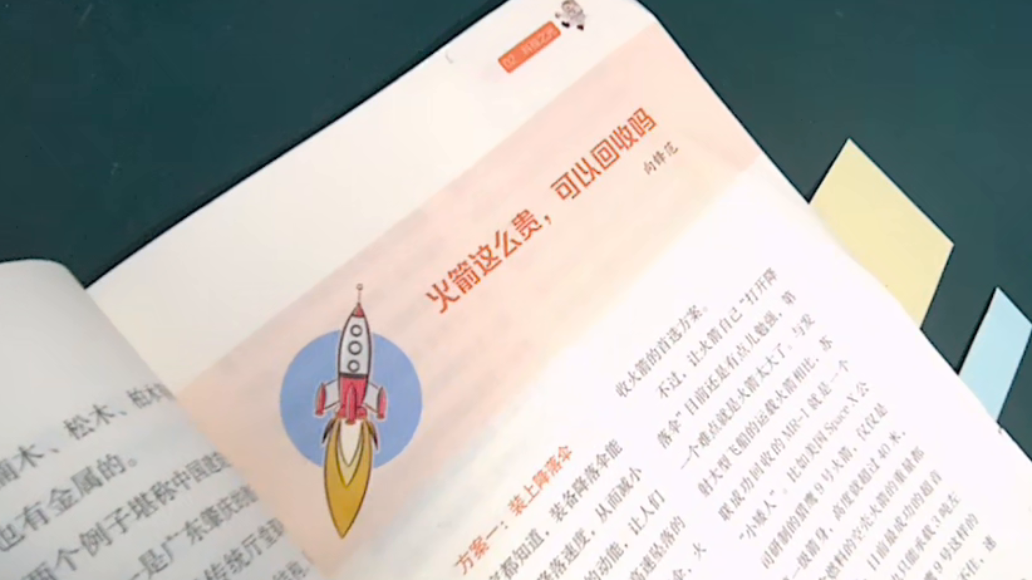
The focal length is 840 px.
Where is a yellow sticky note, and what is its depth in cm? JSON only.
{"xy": [864, 207], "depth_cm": 26.6}
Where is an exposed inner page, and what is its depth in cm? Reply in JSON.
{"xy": [629, 458], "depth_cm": 20.8}
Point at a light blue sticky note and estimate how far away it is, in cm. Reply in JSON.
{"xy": [989, 364], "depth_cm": 26.8}
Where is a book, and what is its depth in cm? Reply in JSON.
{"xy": [487, 485], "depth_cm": 19.2}
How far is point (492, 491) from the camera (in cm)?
19.2
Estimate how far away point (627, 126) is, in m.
0.24
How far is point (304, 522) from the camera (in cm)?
17.6
